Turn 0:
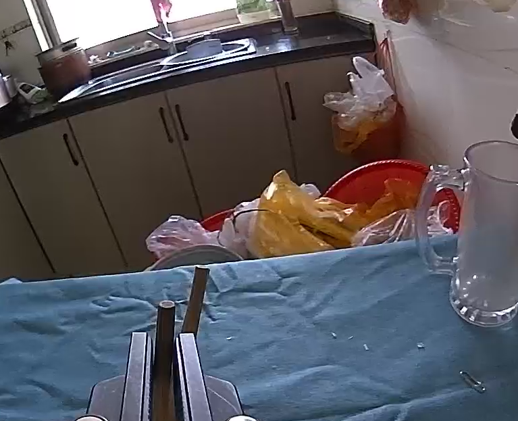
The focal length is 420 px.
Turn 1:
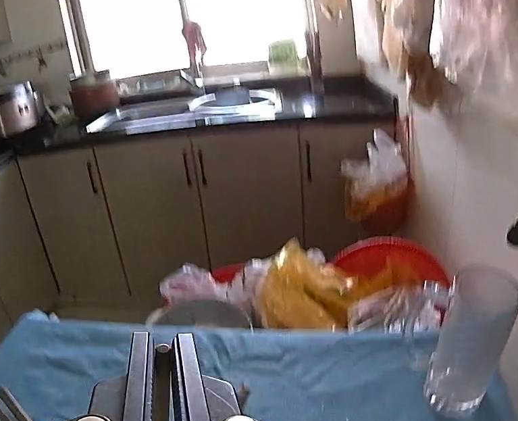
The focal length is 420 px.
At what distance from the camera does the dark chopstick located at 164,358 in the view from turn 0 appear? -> 116 mm.
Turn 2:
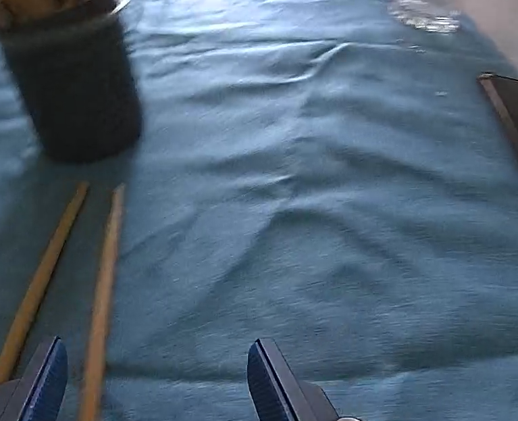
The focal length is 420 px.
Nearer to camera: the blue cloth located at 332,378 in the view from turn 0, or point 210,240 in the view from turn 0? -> The blue cloth located at 332,378 in the view from turn 0.
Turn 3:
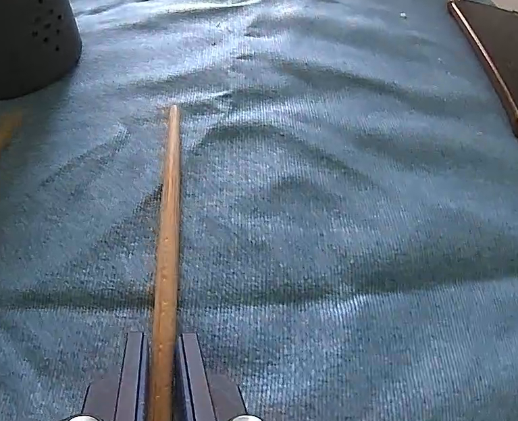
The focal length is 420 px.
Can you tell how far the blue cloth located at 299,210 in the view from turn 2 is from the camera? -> 215 mm.
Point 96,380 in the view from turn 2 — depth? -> 145 mm.
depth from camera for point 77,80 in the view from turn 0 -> 1616 mm.
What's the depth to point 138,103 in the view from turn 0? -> 1315 mm.
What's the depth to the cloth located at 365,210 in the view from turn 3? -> 162 mm.
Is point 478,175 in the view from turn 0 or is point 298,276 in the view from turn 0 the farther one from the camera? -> Point 298,276 in the view from turn 0.
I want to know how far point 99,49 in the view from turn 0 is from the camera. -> 1822 mm.
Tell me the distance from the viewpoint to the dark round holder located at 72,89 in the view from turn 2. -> 200 mm.
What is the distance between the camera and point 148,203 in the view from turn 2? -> 217 mm.
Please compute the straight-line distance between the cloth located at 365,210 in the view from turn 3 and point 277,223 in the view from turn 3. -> 36 mm.
